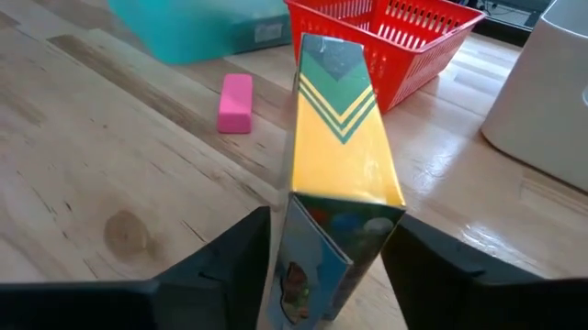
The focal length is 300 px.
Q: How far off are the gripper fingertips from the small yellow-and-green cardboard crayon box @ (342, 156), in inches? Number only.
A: 1.6
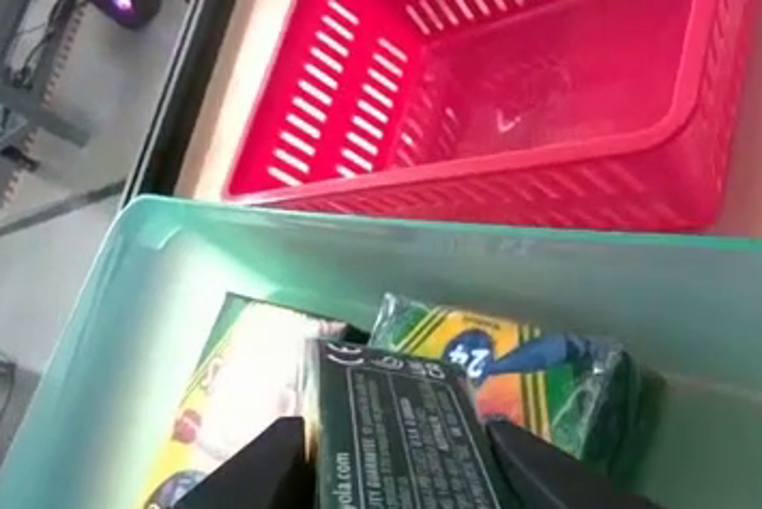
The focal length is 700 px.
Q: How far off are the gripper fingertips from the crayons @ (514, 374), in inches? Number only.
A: 2.4
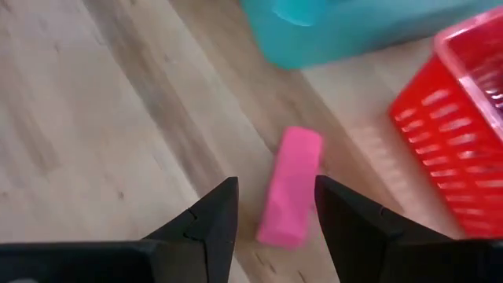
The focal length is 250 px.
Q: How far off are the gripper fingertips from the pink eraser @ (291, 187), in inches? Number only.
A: 0.5
